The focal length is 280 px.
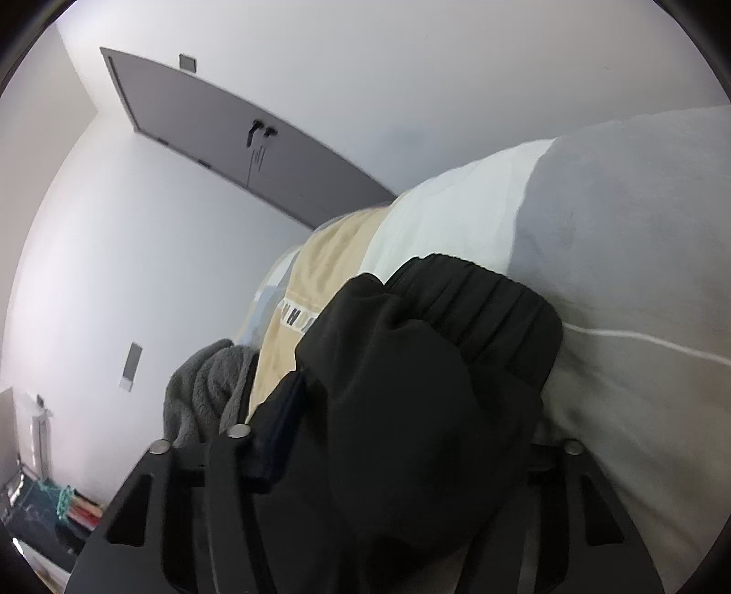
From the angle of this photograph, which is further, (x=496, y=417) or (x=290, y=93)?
(x=290, y=93)

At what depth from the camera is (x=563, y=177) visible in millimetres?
77

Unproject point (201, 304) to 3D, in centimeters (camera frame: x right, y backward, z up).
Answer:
(-92.8, -144.6, -0.5)

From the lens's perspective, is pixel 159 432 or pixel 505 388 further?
pixel 159 432

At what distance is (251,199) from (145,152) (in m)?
0.854

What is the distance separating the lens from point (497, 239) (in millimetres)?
97

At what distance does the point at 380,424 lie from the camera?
0.209 ft

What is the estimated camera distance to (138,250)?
4.111 ft

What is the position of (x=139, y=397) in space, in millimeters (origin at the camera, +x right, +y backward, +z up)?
(-1391, -1276, -582)

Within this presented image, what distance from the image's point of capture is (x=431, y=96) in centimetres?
51.9

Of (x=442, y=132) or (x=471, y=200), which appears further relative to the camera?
(x=442, y=132)

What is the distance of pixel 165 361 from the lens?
1358 mm

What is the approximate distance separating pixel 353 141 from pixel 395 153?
0.498 ft

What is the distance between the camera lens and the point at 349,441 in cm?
6.3

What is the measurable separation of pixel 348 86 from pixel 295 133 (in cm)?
37.9

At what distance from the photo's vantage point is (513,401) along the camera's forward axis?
2.47 inches

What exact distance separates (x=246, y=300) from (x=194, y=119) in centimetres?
106.1

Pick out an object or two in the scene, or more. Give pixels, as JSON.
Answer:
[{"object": "ribbed cuff", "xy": [480, 293]}]
